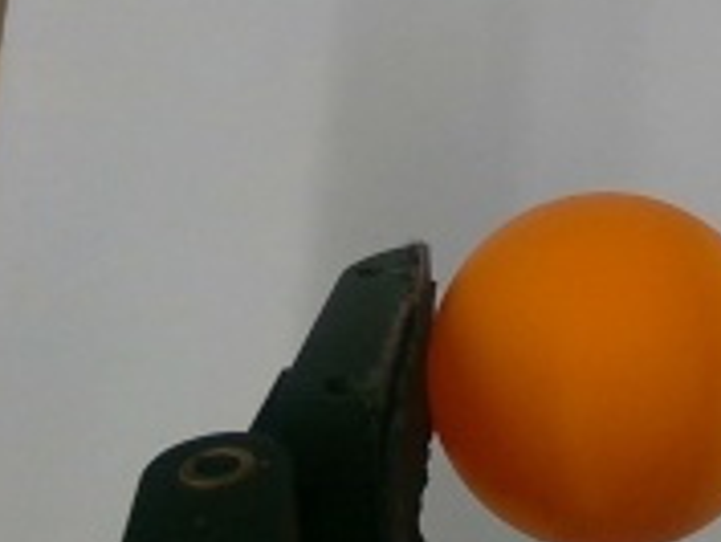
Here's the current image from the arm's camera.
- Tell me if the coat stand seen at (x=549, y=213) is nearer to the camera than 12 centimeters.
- I'd need a view that shows the coat stand, and this one doesn't.
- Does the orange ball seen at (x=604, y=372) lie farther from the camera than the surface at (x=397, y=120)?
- No
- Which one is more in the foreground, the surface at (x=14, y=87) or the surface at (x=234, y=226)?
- The surface at (x=234, y=226)
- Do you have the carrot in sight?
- No
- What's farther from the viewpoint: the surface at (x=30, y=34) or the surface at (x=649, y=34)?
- The surface at (x=30, y=34)
